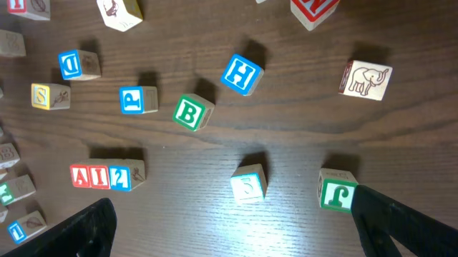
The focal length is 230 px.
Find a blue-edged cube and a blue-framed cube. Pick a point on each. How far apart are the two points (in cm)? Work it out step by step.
Blue-edged cube: pixel (79, 61), depth ≈ 26.7 cm
Blue-framed cube: pixel (137, 96), depth ≈ 25.3 cm
Difference across the image ≈ 8.6 cm
Depth difference = 26.7 − 25.3 = 1.4 cm
Total distance = √(difference across the image² + depth difference²) = √(8.6² + 1.4²) = 8.7 cm
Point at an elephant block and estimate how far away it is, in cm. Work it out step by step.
Position in the image: (366, 76)
Edge pixels: (362, 97), (369, 63)
Apparent size = √((369 − 362)² + (97 − 63)²) = 35 px
Real size ≈ 2.8 cm
Distance = focal length × real size / apparent size = 230 × 2.8 / 35 = 18.4 cm
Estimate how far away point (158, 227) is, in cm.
30.9
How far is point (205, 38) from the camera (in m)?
0.254
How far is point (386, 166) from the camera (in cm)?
22.5
